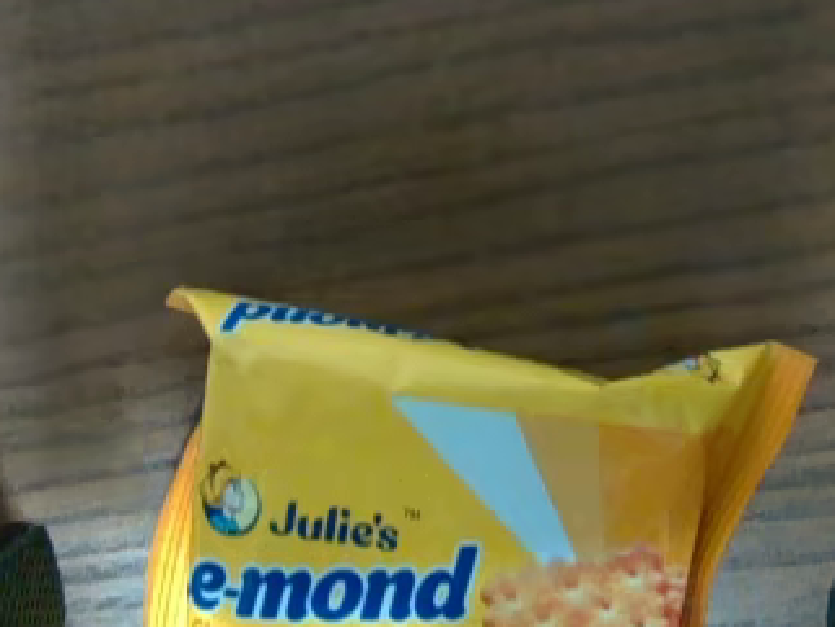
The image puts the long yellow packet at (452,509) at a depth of 96 mm.
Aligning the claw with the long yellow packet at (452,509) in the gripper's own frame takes 2 mm right and 6 mm up.
